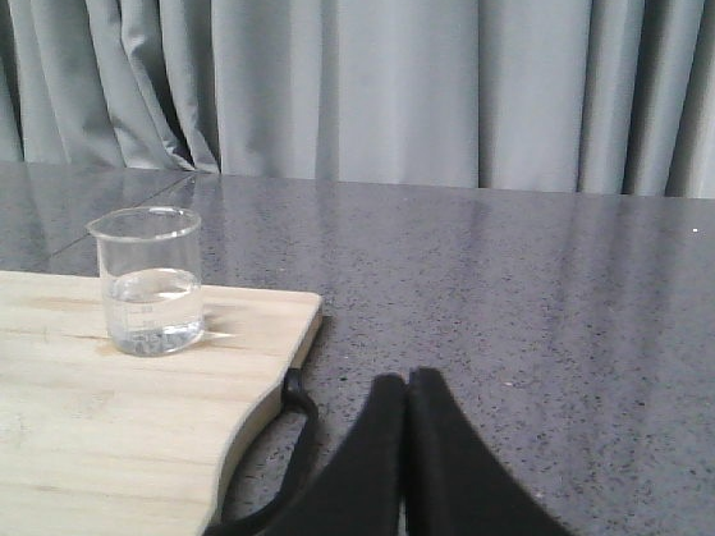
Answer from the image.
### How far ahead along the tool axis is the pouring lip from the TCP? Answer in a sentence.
To be level with the pouring lip, the gripper must still advance 0.181 m.

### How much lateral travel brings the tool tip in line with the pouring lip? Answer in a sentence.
Compared with the fingertips, the pouring lip sits off to the side by 0.146 m to the left.

